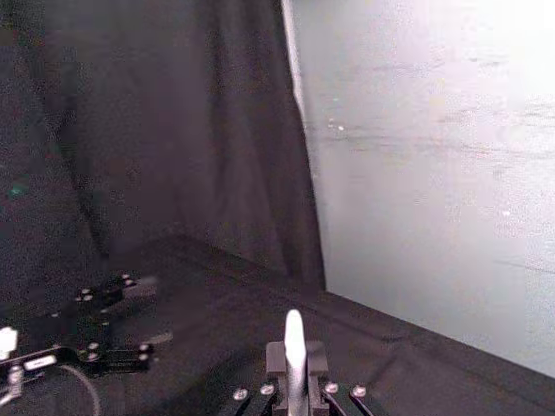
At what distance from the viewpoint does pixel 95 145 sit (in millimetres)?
751

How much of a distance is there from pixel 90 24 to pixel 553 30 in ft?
2.388

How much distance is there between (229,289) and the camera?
619 mm

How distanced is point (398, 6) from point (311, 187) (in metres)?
0.402

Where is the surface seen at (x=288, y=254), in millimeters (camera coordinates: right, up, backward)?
(26, -113, -963)

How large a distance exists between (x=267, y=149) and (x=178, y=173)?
0.203 meters

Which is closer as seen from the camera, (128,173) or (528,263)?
(528,263)

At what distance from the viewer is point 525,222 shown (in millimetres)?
633

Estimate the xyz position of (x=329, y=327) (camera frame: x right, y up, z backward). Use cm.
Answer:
(6.5, -14.9, -49.2)

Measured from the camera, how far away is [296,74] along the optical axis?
85.4 cm

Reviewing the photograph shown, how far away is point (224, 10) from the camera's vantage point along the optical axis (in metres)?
0.783

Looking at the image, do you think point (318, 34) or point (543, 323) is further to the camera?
point (318, 34)

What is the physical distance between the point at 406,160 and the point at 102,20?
0.614 metres

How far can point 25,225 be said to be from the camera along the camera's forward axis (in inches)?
27.97

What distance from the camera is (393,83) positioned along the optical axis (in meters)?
0.712

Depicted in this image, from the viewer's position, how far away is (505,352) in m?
0.732

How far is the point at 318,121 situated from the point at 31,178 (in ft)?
1.896

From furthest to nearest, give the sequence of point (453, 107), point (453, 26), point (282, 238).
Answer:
1. point (282, 238)
2. point (453, 107)
3. point (453, 26)

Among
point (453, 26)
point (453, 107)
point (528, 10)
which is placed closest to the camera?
point (528, 10)

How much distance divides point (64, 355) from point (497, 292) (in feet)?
2.247

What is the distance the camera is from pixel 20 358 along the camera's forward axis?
32.0cm

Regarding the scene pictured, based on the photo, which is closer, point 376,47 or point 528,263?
point 528,263

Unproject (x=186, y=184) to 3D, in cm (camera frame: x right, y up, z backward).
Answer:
(-20.1, 5.2, -86.5)
